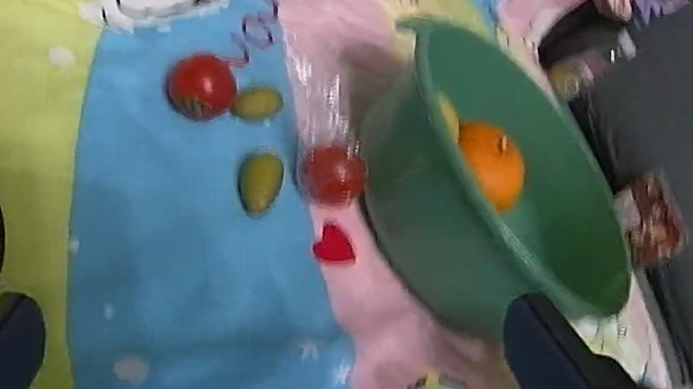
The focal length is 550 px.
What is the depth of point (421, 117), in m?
0.250
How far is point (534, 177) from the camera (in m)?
0.381
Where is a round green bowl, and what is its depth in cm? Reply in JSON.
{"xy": [466, 256], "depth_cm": 23.1}
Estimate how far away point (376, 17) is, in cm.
44.1
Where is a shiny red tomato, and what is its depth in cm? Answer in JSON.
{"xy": [201, 86], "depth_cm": 24.0}
